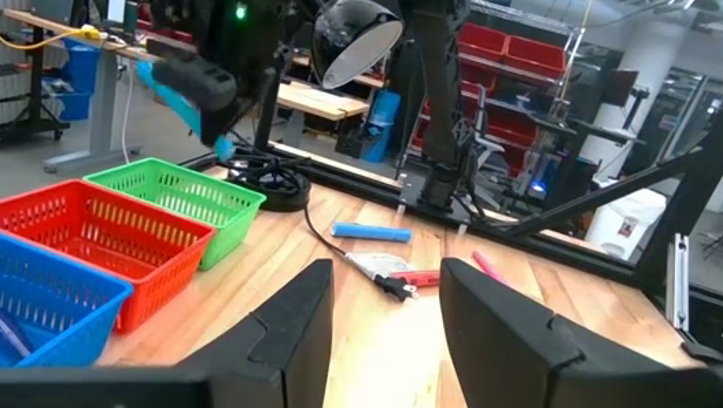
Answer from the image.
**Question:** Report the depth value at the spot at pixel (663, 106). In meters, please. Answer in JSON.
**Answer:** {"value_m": 4.07}

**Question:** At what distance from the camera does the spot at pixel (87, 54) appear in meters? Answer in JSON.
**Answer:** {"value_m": 3.09}

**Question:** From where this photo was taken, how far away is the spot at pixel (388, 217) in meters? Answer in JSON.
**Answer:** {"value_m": 0.72}

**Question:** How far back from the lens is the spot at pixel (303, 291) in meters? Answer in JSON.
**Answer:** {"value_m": 0.08}

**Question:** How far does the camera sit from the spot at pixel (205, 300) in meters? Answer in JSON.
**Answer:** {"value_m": 0.39}

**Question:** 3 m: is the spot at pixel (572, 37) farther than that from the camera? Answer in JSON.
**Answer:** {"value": true}

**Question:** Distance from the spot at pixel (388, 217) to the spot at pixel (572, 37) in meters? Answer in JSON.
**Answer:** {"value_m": 4.37}

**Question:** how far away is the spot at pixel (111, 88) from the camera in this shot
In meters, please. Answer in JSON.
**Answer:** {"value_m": 2.54}

